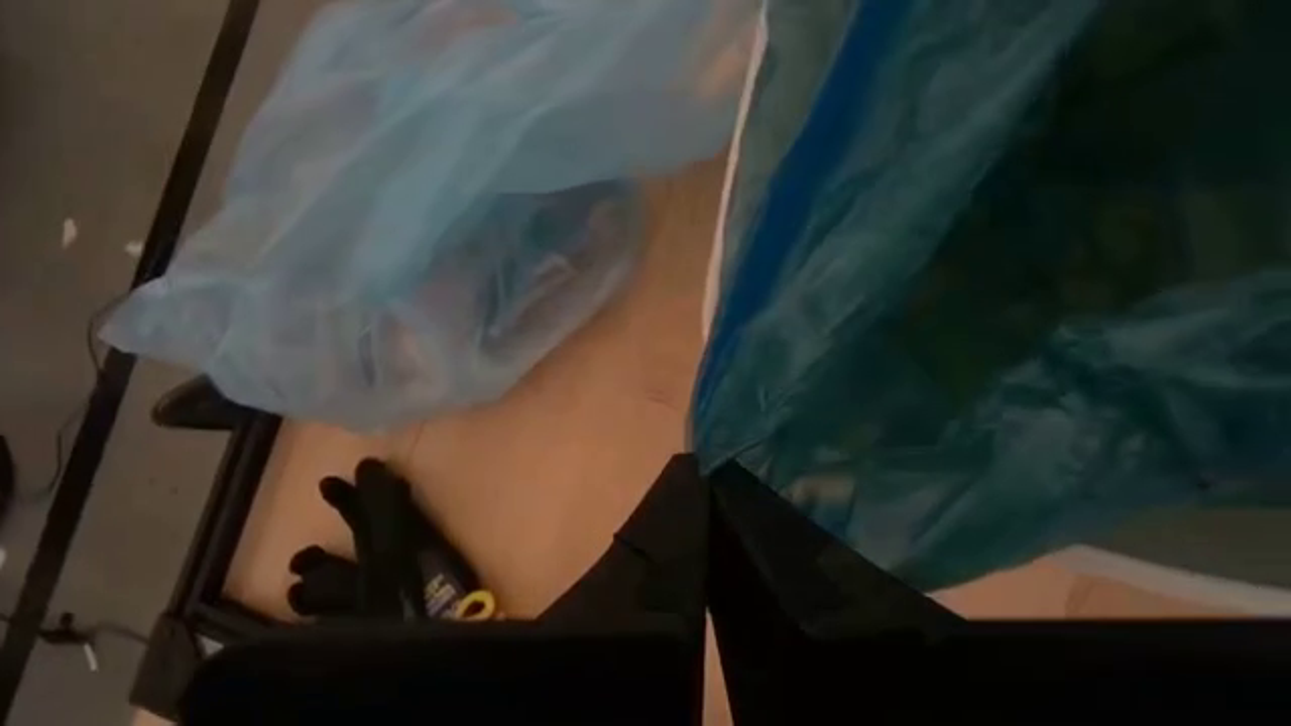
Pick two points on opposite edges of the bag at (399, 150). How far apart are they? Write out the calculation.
Physical size ~ 23.1 cm
Edge pixels: (284, 71), (611, 294)
Size in pixels = sqrt((611 - 284)**2 + (294 - 71)**2) = 396 px
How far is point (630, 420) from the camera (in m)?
0.428
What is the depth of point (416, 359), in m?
0.391
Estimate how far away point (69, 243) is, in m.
1.508
